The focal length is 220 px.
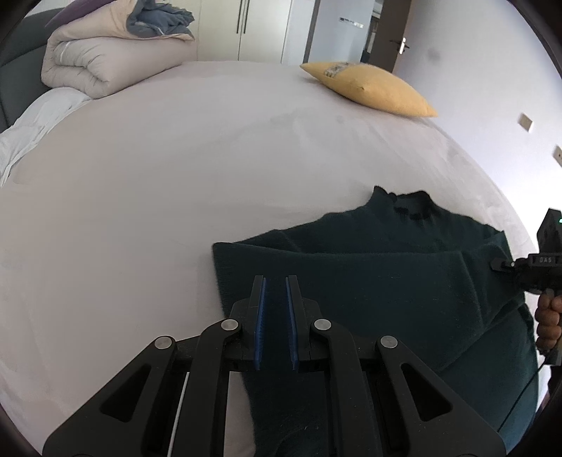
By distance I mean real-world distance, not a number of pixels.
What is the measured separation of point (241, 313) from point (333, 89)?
32.41 inches

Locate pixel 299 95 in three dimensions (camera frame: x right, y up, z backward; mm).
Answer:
(78, 414, -577)

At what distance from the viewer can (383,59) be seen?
1.487m

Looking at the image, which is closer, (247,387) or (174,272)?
(247,387)

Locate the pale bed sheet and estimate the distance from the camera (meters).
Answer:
(176, 193), 0.256 meters

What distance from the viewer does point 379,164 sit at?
1.216 ft

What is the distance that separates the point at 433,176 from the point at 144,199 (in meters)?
0.557

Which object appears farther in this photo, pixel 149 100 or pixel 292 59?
pixel 292 59

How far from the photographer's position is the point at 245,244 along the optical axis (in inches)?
7.88

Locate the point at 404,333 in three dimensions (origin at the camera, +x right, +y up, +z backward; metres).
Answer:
(0.110, -0.088, -0.144)

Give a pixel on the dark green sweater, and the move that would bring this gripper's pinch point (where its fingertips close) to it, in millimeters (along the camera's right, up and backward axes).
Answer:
(369, 281), offset (82, -11, -40)

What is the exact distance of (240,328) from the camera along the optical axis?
7.5 centimetres

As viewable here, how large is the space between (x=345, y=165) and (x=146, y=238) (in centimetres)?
31.7

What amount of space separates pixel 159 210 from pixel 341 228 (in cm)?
21.5

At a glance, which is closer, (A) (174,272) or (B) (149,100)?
(A) (174,272)

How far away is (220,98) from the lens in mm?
491

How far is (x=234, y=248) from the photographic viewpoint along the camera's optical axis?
0.193 m

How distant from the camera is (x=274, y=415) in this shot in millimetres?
108

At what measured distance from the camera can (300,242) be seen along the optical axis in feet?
0.707
